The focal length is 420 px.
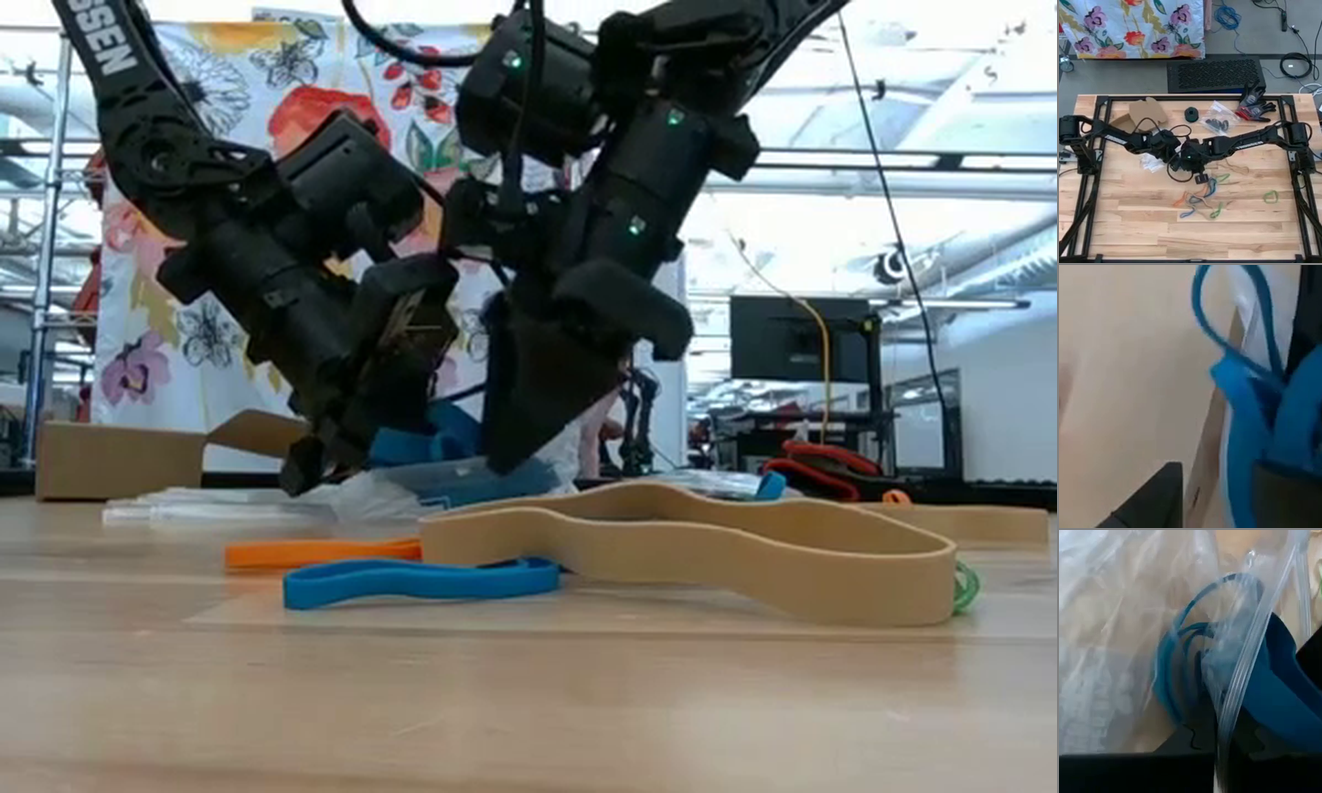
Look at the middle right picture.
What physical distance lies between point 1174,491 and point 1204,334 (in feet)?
0.240

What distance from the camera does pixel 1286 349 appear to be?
0.148m

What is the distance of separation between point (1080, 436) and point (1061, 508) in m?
0.023

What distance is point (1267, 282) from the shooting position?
0.150m

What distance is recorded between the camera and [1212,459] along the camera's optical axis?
5.48 inches

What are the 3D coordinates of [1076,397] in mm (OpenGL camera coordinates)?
(-38, 0, -135)

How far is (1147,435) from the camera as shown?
0.137 meters

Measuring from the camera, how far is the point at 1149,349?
140mm

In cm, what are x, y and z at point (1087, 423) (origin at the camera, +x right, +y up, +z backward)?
(-3.4, -0.9, -13.4)

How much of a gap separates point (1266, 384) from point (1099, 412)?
0.182ft

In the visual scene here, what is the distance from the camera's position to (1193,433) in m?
0.139

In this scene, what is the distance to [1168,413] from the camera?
139mm

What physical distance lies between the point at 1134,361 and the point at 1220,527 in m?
0.062

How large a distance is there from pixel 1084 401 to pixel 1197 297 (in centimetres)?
5.3

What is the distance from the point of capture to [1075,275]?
140 mm

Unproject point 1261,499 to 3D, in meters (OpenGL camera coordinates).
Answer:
(0.016, -0.024, -0.096)

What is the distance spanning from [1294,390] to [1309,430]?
0.42 inches

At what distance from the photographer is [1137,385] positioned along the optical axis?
0.454ft
